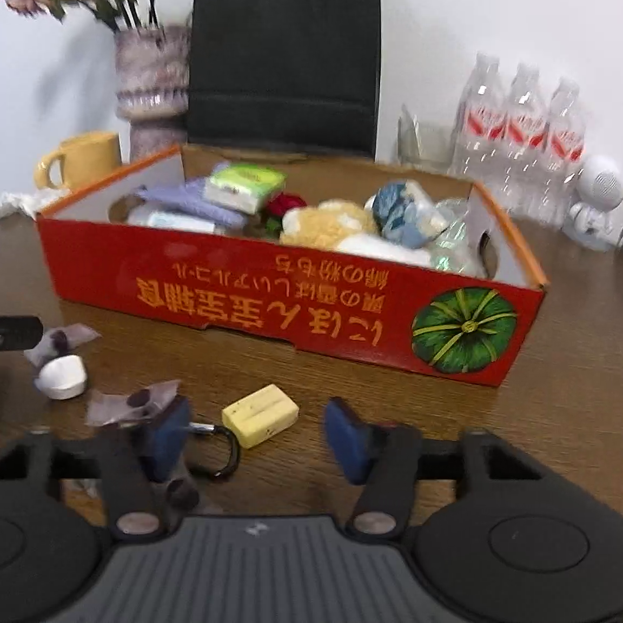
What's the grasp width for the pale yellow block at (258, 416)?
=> 2.3cm
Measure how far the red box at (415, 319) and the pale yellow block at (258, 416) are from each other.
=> 9.5cm
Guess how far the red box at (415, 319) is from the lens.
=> 20.2cm
